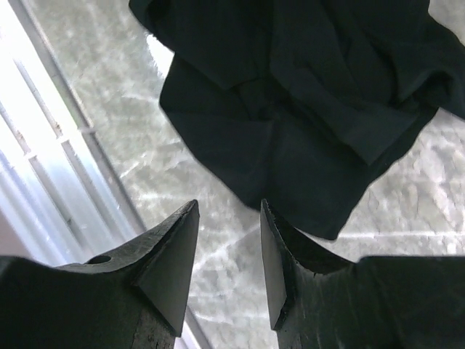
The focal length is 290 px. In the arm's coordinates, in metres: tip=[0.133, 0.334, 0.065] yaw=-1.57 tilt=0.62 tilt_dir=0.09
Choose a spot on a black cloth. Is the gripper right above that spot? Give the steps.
Black cloth: at (293, 134)
Going straight down, the gripper lands at: (235, 181)
Offset right in the picture ≈ 0.037 m
Offset up in the picture ≈ 0.032 m
Picture right, in the arm's axes = (cos(yaw), sin(yaw)) = (cos(-1.57), sin(-1.57)) = (0.001, -1.000)
Picture up, in the arm's axes = (-sin(yaw), cos(yaw)) = (1.000, 0.001)
Move = offset right × picture right + offset up × picture up = 0.037 × (0.001, -1.000) + 0.032 × (1.000, 0.001) = (0.032, -0.037) m
Goal = tip + move = (0.133, 0.334) + (0.032, -0.037) = (0.165, 0.297) m
Distance to move = √(0.032² + (-0.037)²) = 0.049 m
Lined up (within 0.02 m)? 0.049 ≥ 0.02, so no
